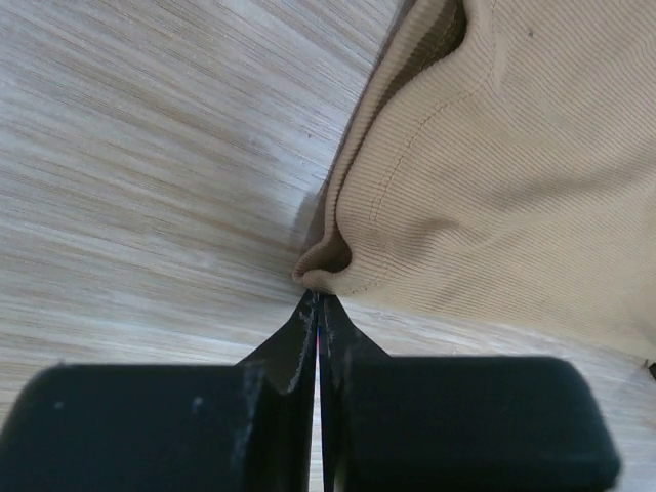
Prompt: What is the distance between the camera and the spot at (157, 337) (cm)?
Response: 13.7 cm.

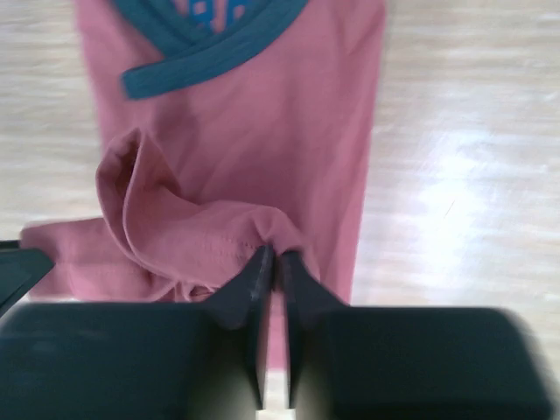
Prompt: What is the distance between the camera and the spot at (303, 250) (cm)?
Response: 14.1 cm.

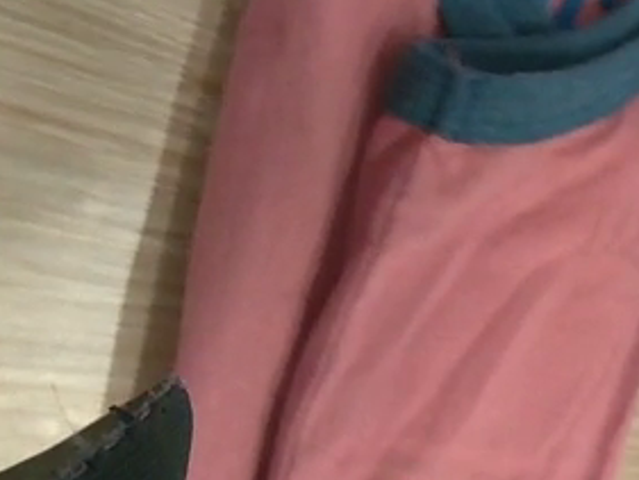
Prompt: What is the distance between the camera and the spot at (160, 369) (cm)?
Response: 20.9 cm.

